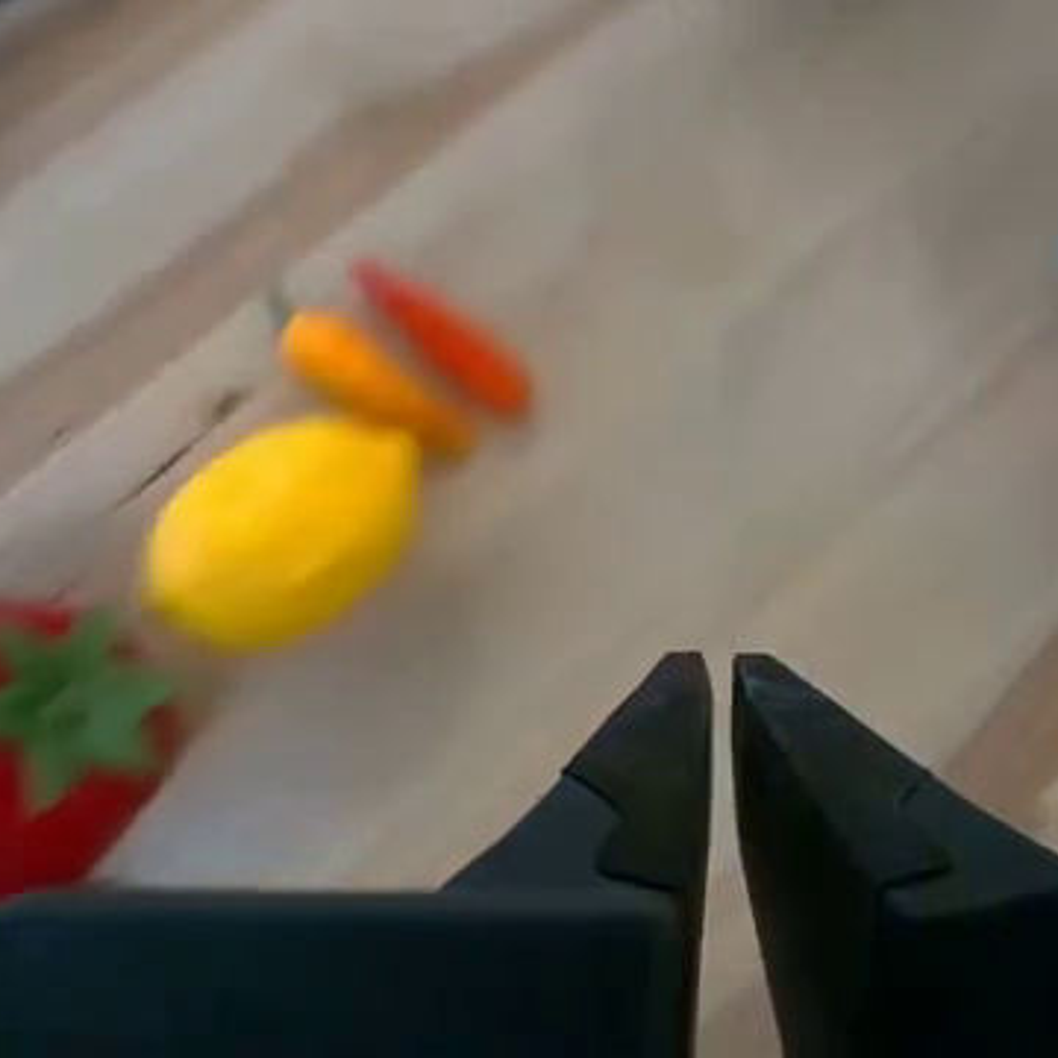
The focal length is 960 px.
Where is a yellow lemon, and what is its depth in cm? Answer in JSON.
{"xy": [286, 527], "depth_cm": 21.5}
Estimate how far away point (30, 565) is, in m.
0.25
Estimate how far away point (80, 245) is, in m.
0.25
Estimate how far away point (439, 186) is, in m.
0.26
